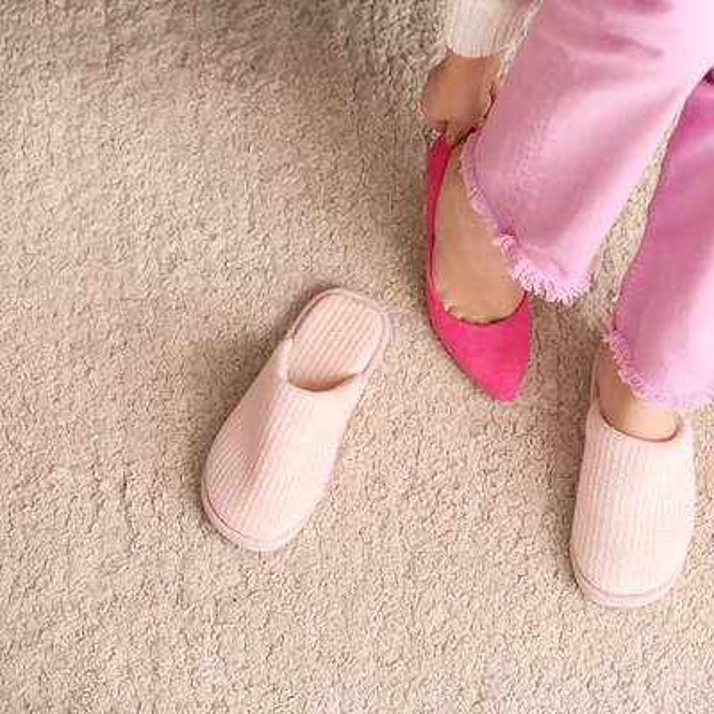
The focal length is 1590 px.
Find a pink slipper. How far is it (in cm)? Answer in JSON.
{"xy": [293, 422], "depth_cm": 136.0}
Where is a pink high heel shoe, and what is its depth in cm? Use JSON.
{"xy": [464, 338], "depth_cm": 141.6}
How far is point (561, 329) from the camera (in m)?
1.48
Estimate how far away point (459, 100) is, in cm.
132.8
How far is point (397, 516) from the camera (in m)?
1.41
